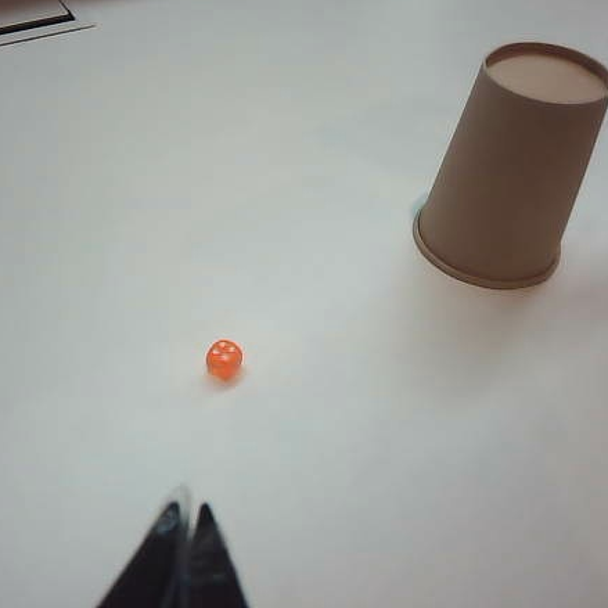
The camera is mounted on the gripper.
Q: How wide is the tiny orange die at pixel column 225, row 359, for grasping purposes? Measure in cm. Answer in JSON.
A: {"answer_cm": 1.5}
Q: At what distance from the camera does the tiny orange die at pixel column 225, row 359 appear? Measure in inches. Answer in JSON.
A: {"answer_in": 10.0}
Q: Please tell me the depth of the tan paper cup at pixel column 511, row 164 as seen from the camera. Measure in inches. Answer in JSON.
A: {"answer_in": 10.3}
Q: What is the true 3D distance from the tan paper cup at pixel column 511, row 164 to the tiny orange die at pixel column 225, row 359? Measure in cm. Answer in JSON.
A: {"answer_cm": 14.4}
